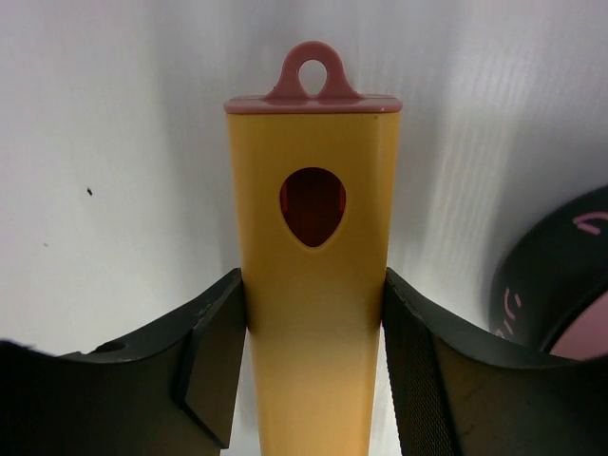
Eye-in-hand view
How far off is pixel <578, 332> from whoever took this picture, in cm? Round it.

Around 11 centimetres

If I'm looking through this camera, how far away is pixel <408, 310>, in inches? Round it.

Around 4 inches

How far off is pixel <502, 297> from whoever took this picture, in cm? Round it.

Around 16 centimetres

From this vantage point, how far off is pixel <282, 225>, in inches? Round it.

Around 5 inches

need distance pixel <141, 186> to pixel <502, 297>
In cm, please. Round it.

Around 16 centimetres

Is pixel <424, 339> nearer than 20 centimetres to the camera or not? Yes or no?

Yes

